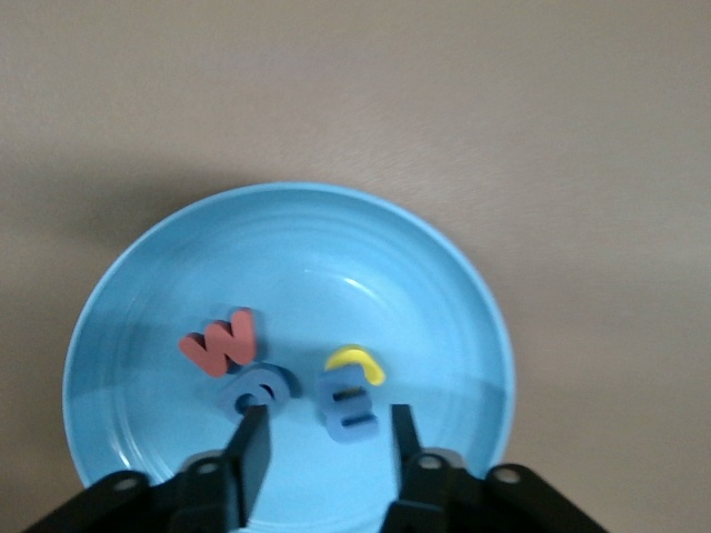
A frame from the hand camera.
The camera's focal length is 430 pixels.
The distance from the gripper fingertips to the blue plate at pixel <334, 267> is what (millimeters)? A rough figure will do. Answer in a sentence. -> The distance from the fingertips to the blue plate at pixel <334, 267> is 70 millimetres.
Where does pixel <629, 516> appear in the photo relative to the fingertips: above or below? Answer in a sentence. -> In the photo, pixel <629, 516> is below the fingertips.
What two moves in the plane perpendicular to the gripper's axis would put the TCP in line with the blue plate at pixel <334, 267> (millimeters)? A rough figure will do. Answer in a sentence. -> To line the gripper up with the blue plate at pixel <334, 267> in its own frame, it should move 1 millimetre right and 56 millimetres up.
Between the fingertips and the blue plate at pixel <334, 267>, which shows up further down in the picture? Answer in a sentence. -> In the picture, the fingertips appear further down.
